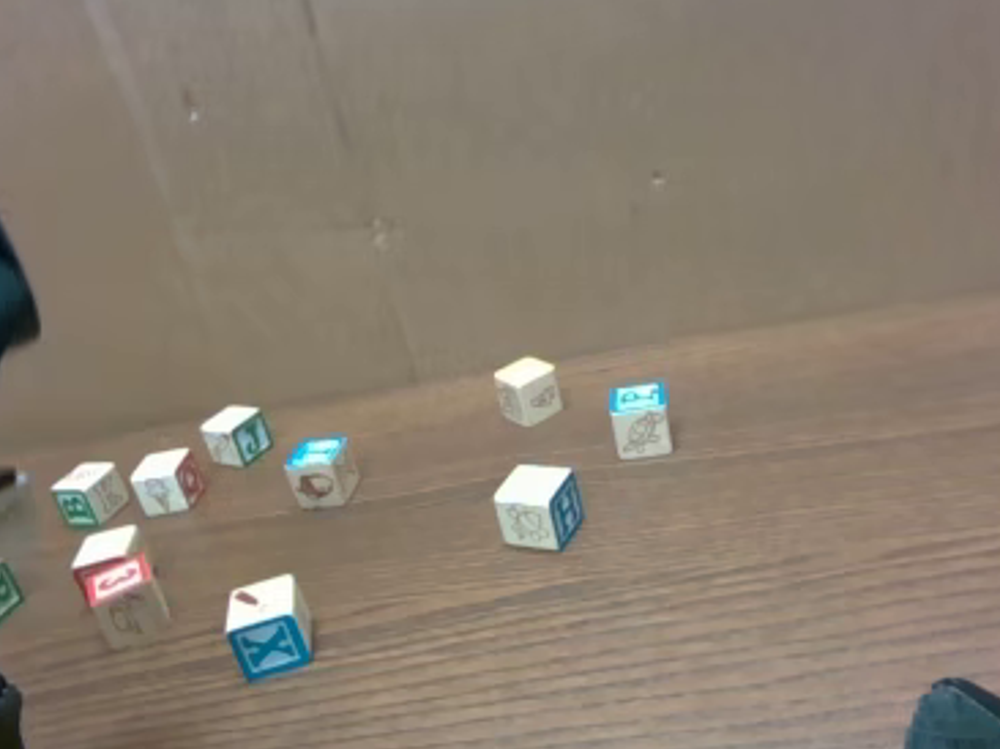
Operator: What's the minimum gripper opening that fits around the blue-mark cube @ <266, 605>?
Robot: 3.6 cm
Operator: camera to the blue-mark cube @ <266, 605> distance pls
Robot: 39.7 cm
